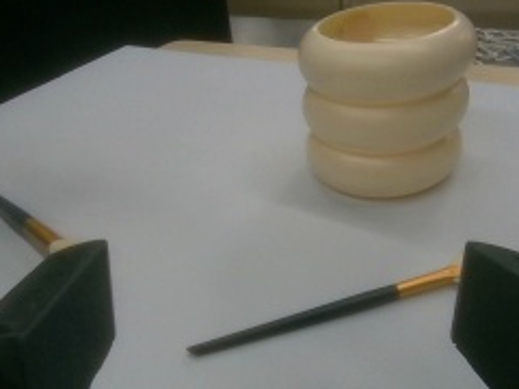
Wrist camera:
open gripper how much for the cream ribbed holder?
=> Probably around 9.7 centimetres.
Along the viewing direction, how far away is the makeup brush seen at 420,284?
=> The makeup brush seen at 420,284 sits about 23.7 centimetres away.
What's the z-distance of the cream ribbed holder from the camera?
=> Approximately 24.7 centimetres.
